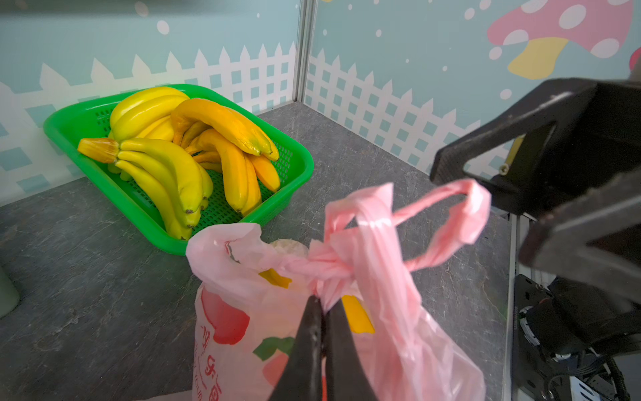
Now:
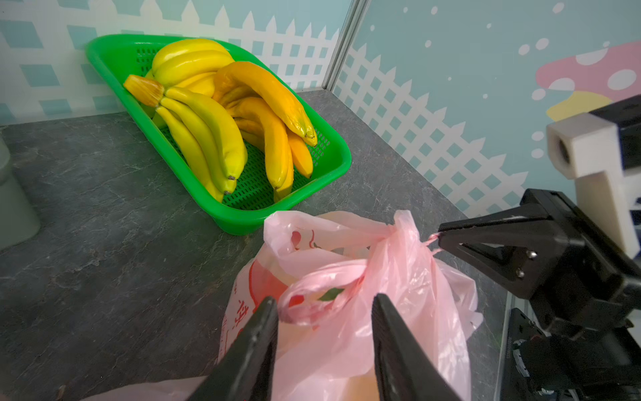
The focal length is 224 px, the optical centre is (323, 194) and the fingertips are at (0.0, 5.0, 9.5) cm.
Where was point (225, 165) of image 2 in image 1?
[181, 201]
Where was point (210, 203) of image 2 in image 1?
[164, 242]
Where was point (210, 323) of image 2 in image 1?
[190, 356]
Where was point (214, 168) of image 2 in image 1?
[176, 205]
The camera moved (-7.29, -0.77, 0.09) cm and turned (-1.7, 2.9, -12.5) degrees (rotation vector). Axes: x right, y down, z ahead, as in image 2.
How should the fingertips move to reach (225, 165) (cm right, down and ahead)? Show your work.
Match in image 1: (181, 201)
Lens distortion: small
Corrected for the turn = (181, 201) rotated by (1.7, -2.9, 12.5) degrees = (167, 161)
Disparity in x = 167 - 225 = -58 px
Pixels from centre = 167 - 323 = -156 px
Depth = (focal length * move right - pixels from centre * move ahead) / disparity = (224 * (-7.29) - (-156) * 0.09) / (-58) = (-1632.96 - (-14.04)) / (-58) = -1618.92 / (-58) = 27.9 cm
Right of the camera: about -12.3 cm
Down from the camera: about -3.3 cm
Offset = (right, down, depth) - fingertips = (-12.3, -3.3, 27.9) - (0.0, 5.0, 9.5) = (-12.3, -8.3, 18.4) cm
Between the fingers? no
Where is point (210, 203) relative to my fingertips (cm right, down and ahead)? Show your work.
Match in image 1: (164, 242)
Lens distortion: small
Corrected for the turn = (164, 242) rotated by (1.7, -2.9, 12.5) degrees = (141, 199)
Disparity in x = 141 - 210 = -69 px
Pixels from centre = 141 - 323 = -182 px
Depth = (focal length * move right - pixels from centre * move ahead) / disparity = (224 * (-7.29) - (-182) * 0.09) / (-69) = (-1632.96 - (-16.38)) / (-69) = -1616.58 / (-69) = 23.4 cm
Right of the camera = (x - centre x) * depth / focal length = (210 - 323) * 23.4 / 224 = -11.8 cm
Down from the camera = (y - centre y) * depth / focal length = (203 - 194) * 23.4 / 224 = 0.9 cm
Offset = (right, down, depth) - fingertips = (-11.8, 0.9, 23.4) - (0.0, 5.0, 9.5) = (-11.8, -4.1, 13.9) cm
Between the fingers? no
